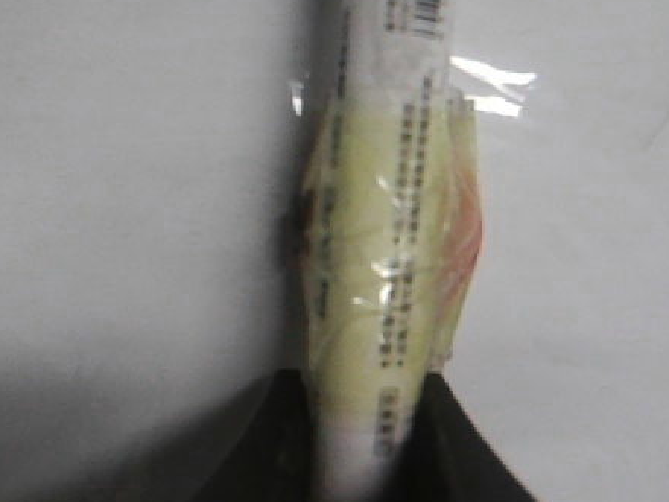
<question>How far is the whiteboard at pixel column 72, row 139 from me, looking through this camera in meters?</question>
<answer>0.118m from the camera.</answer>
<question>which of the white marker pen at pixel column 397, row 154 and the spot at column 605, row 187 does the camera see from farther away</question>
<answer>The spot at column 605, row 187 is the farther one.</answer>
<question>what is distance of the spot at column 240, row 113 to the camera
Give it in meters.</question>
<answer>It's roughly 0.120m from the lens.</answer>
<question>the depth at the spot at column 47, row 414 in meters?</question>
<answer>Somewhere near 0.130m.</answer>
